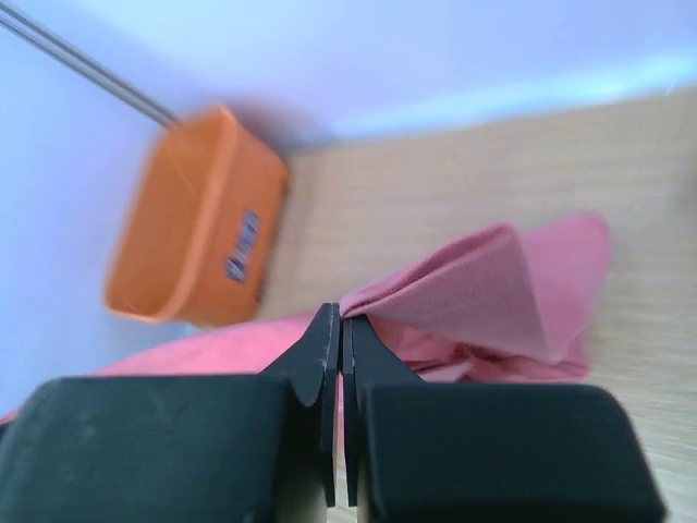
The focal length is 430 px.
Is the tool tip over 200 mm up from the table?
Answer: Yes
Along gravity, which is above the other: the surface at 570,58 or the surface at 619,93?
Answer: surface at 570,58
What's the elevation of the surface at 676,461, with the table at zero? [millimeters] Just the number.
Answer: 0
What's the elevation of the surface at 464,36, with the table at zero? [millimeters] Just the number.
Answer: 142
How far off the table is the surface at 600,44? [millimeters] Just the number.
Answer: 74
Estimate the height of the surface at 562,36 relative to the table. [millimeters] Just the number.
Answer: 103
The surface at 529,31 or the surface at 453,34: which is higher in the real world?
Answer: surface at 453,34
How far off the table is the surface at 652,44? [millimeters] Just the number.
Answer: 55
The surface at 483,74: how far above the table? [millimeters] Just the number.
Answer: 69
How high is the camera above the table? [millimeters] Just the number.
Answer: 547
